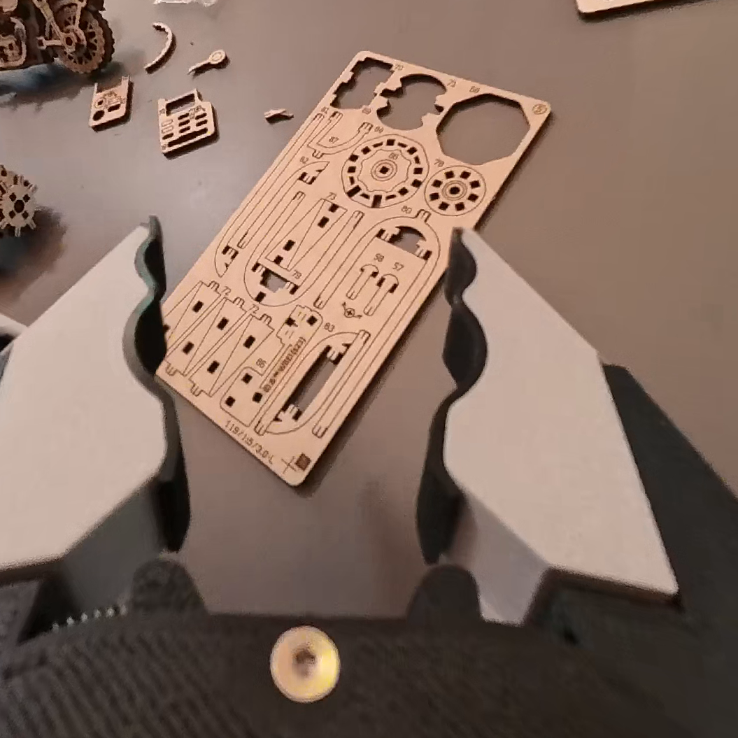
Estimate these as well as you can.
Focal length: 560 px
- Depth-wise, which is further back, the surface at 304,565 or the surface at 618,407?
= surface at 304,565
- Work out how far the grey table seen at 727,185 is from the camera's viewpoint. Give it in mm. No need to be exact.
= 186
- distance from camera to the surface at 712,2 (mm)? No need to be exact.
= 206
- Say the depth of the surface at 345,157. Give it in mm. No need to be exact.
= 220
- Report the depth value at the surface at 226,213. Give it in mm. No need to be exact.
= 229
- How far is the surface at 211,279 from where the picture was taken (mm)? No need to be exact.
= 218
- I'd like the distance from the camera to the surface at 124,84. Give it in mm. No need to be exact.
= 265
